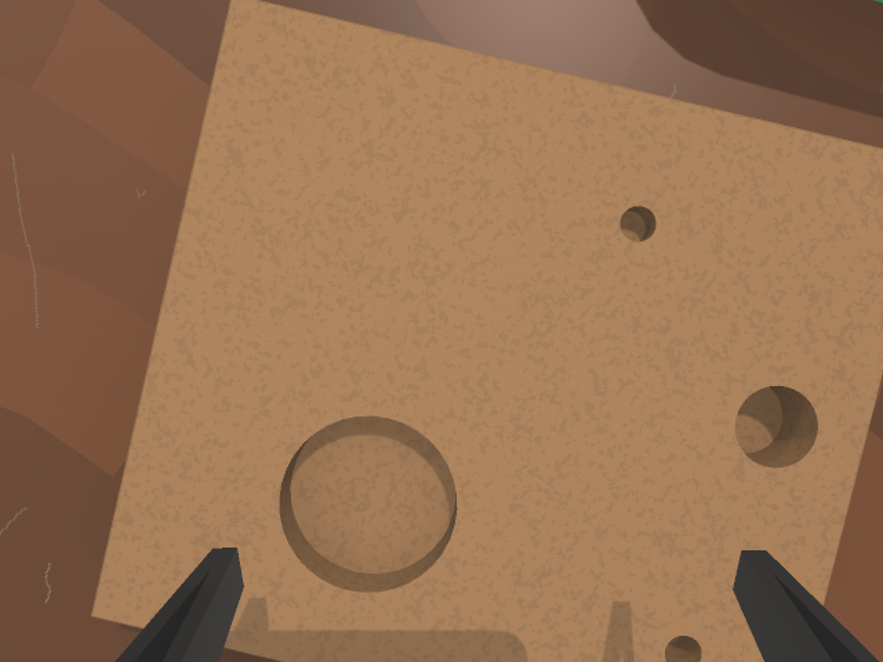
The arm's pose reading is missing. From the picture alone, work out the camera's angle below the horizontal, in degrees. 89
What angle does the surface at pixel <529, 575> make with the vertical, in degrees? 90
